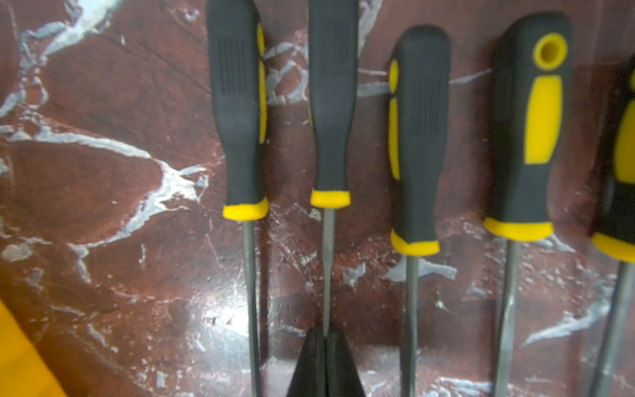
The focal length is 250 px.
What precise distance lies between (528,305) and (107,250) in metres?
0.162

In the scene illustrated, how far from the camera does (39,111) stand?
0.095m

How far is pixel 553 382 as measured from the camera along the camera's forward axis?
95 mm

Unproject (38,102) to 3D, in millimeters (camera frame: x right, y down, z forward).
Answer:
(-102, -33, 94)

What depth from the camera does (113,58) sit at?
0.294 feet

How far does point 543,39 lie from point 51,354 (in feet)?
0.680

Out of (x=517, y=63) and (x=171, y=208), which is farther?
(x=171, y=208)

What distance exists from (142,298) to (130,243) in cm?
2.1

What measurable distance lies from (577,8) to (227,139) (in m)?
0.116

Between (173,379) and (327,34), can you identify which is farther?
(173,379)

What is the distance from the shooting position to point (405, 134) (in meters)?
0.071

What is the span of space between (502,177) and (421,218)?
0.101 ft

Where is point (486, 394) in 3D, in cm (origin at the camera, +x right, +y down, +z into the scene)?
(6.7, 7.2, 9.8)

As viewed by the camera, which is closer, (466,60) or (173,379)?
(466,60)

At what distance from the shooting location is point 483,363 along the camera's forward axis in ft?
0.316

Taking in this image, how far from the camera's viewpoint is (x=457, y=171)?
8.7 centimetres

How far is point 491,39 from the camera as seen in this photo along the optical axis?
80 mm

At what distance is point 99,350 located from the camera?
10.8 centimetres

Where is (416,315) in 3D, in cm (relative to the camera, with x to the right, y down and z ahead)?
(3.7, 4.1, 9.4)

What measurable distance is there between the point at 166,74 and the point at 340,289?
96 mm

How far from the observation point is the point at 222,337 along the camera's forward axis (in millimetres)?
103
